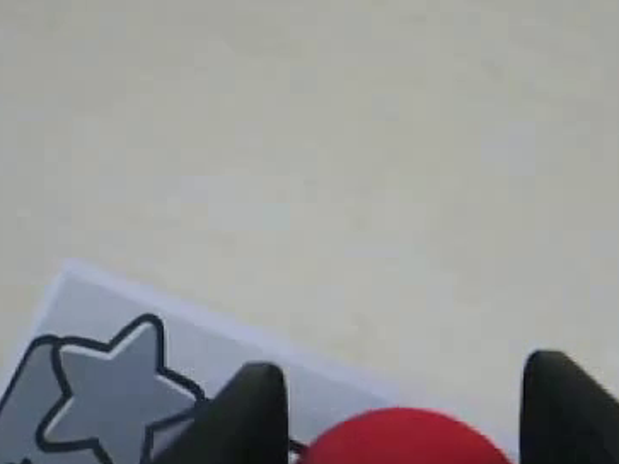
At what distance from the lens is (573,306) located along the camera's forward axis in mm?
185

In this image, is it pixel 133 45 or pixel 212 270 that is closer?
pixel 212 270

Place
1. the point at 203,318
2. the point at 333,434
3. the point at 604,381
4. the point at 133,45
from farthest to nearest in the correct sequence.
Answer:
the point at 133,45
the point at 203,318
the point at 604,381
the point at 333,434

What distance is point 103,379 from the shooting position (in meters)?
0.203

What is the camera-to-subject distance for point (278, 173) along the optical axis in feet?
0.693

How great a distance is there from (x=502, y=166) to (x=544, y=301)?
0.035m

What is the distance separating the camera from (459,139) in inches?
8.04

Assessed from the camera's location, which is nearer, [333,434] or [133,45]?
[333,434]

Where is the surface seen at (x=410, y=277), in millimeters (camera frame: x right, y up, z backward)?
(24, -11, -195)

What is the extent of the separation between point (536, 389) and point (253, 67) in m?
0.141

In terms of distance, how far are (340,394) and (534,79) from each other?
0.091 metres

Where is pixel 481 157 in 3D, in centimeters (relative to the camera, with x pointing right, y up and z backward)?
(4.2, 1.8, -20.1)

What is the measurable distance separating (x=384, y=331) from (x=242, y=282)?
3.7 cm

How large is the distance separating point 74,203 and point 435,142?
93 millimetres

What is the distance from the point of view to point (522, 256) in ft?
0.627

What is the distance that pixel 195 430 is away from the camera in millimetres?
97

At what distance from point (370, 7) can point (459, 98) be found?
36 millimetres

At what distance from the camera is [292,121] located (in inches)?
8.47

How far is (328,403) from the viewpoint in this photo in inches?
7.46

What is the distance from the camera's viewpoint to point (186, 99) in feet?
0.734

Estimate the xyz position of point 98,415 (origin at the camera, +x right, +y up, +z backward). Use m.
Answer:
(-0.049, -0.042, -0.200)

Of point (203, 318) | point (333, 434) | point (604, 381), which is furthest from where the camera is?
point (203, 318)
